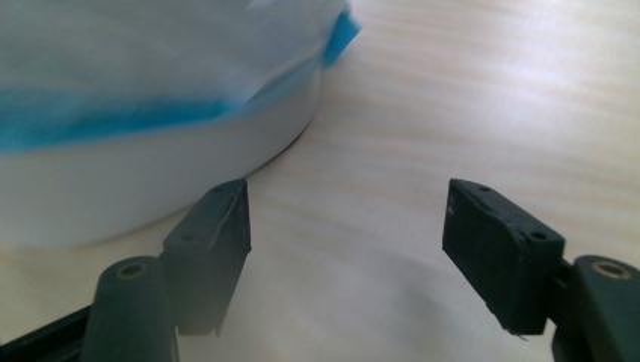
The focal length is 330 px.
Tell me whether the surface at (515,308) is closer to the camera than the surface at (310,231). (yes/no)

Yes.

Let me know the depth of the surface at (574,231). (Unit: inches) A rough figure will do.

It's 6 inches away.

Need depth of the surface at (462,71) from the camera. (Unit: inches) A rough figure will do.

8 inches or so.

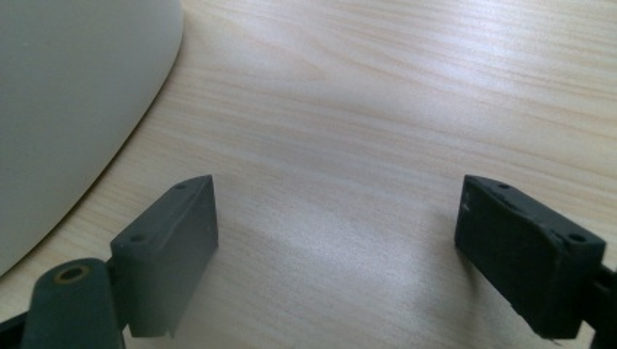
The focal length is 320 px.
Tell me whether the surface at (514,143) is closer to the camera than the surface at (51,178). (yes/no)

No.

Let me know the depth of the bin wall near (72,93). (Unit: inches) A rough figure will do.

It's 4 inches away.

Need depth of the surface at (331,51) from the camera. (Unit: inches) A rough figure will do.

6 inches or so.

